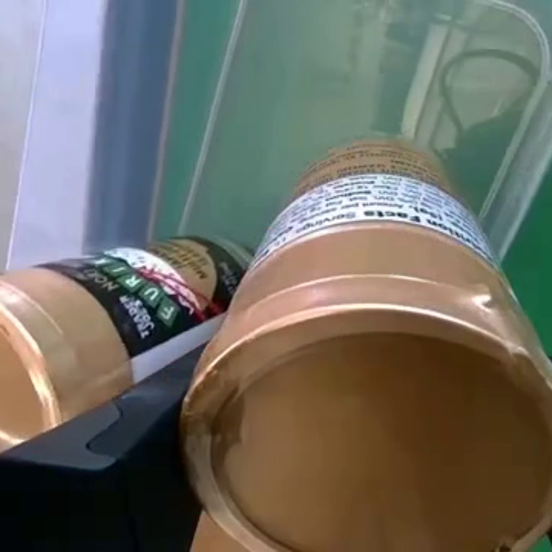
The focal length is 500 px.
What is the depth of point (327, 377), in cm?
6.9
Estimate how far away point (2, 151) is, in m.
1.380
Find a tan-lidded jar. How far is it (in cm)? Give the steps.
Location: (382, 413)
Edges: (209, 346), (540, 346)
Size in pixels = 540 - 209 = 331 px
Actual size ≈ 4.7 cm
Distance = focal length × actual size / size in pixels = 500 × 4.7 / 331 = 7.1 cm
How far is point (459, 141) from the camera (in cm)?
17.8
